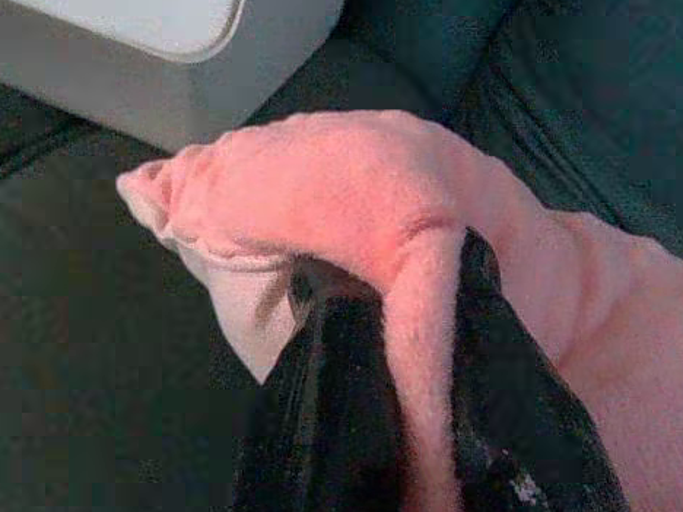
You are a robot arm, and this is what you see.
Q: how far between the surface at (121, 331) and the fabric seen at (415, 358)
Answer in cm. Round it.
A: Roughly 25 cm
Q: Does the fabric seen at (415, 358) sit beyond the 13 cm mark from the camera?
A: No
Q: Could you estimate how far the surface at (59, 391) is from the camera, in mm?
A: Roughly 264 mm
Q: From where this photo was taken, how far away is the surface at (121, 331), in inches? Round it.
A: Roughly 11 in
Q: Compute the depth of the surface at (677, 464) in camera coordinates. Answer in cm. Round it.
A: Roughly 9 cm
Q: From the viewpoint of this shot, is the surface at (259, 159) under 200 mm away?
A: Yes
